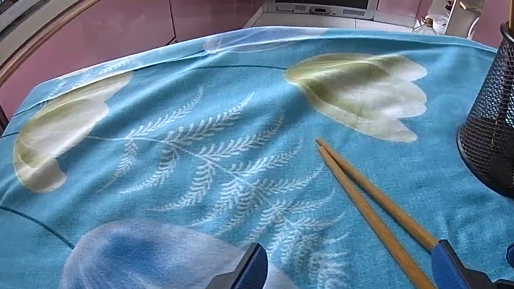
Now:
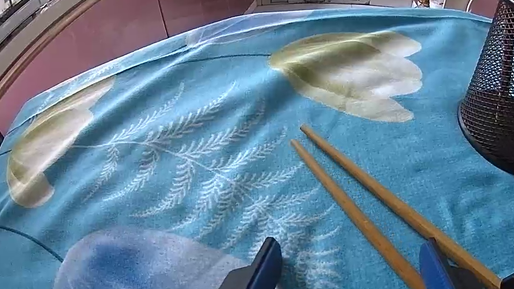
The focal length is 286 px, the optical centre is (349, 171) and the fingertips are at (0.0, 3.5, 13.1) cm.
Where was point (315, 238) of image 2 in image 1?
[326, 241]
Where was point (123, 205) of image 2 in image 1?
[142, 199]
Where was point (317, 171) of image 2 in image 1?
[332, 181]
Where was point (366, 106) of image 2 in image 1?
[375, 125]
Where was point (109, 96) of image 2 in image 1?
[126, 91]
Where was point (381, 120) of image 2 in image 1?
[388, 139]
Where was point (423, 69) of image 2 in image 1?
[428, 93]
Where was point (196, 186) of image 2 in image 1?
[216, 187]
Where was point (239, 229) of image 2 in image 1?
[257, 229]
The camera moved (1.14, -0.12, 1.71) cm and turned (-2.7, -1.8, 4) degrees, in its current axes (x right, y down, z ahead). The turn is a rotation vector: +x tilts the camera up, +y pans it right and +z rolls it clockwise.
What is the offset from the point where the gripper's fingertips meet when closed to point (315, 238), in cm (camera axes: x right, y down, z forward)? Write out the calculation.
Match in image 1: (326, 241)
Lens distortion: small
With the camera's turn undone = (326, 241) rotated by (2.7, 1.8, -4) degrees = (340, 228)
Shift in x = 340 - 315 = 25 px
Pixels from centre = 340 - 349 = -9 px
Depth = (focal length * move right - pixels from centre * move ahead) / shift = (286 * 1.14 - (-9) * 1.71) / 25 = (326.04 - (-15.39)) / 25 = 341.43 / 25 = 13.7 cm
Right of the camera = (x - centre x) * depth / focal length = (315 - 349) * 13.7 / 286 = -1.6 cm
Down from the camera = (y - centre y) * depth / focal length = (238 - 171) * 13.7 / 286 = 3.2 cm
Offset = (right, down, depth) - fingertips = (-1.6, 3.2, 13.7) - (0.0, 3.5, 13.1) = (-1.6, -0.3, 0.6) cm
Between the fingers? maybe
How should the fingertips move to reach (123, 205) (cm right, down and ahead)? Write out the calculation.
Match in image 1: (142, 199)
Lens distortion: too large to triangulate
Estimated depth ~ 12.7 cm
Right of the camera ~ -13.2 cm
Down from the camera ~ 2.0 cm
Offset = (right, down, depth) - fingertips = (-13.2, 2.0, 12.7) - (0.0, 3.5, 13.1) = (-13.2, -1.5, -0.4) cm
Between the fingers? no
